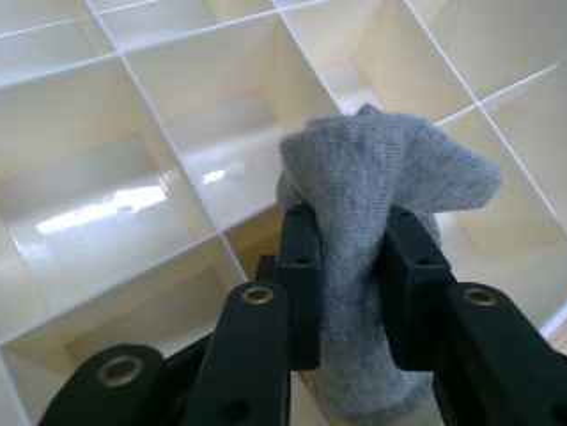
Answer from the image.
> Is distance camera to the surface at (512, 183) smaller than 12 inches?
Yes
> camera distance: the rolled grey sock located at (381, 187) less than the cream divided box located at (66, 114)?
Yes
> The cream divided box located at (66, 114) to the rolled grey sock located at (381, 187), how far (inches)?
4.2
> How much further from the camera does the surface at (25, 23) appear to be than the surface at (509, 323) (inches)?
4.0
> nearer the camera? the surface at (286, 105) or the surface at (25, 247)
surface at (25, 247)
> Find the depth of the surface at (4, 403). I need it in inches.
4.9
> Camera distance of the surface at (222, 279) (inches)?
5.7
